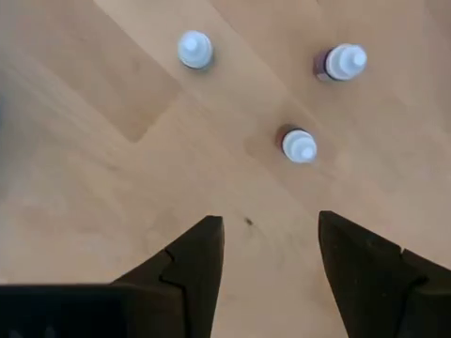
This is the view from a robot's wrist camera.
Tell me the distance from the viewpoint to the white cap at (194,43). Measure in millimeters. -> 154
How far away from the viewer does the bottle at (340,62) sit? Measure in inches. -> 6.4
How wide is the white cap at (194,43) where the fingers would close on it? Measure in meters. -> 0.018
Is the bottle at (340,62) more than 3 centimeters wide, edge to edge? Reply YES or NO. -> NO.
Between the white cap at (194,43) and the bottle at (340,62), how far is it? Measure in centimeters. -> 7.7
